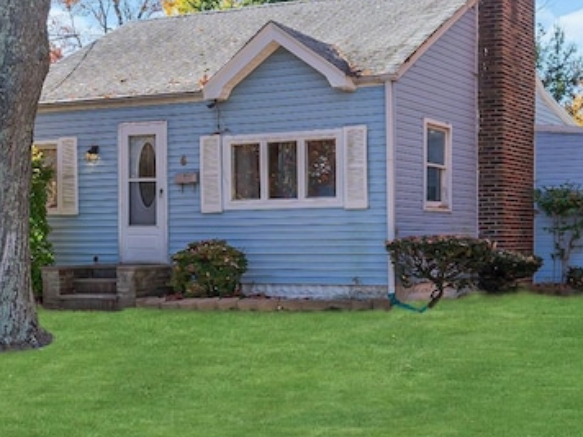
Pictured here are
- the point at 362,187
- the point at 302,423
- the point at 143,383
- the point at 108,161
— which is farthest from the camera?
the point at 108,161

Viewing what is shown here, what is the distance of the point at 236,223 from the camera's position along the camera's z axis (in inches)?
607

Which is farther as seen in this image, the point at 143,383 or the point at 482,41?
the point at 482,41

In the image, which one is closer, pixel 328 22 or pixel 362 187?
pixel 362 187

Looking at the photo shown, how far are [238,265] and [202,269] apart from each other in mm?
522

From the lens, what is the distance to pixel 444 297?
15.0 m

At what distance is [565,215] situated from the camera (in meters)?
17.0

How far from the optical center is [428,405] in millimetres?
8462

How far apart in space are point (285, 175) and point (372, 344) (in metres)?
4.57

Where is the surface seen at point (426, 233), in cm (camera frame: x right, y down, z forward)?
(202, 22, 1510)

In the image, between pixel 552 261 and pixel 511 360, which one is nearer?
pixel 511 360

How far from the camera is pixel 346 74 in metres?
14.0

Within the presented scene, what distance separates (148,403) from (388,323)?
4.14 meters

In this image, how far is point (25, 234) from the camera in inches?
492

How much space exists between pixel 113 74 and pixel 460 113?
20.0ft

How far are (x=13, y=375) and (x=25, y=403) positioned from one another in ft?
4.12

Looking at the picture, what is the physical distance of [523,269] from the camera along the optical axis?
51.4 ft

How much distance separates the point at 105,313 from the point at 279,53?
177 inches

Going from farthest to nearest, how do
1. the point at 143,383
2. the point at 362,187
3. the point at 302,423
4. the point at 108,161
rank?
the point at 108,161 → the point at 362,187 → the point at 143,383 → the point at 302,423

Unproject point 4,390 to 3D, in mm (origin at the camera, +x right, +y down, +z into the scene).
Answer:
(-2727, 1632, 9919)

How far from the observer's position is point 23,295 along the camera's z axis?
12.3 m

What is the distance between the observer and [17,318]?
475 inches

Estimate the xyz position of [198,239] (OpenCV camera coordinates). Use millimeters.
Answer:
(-1416, 324, 15755)
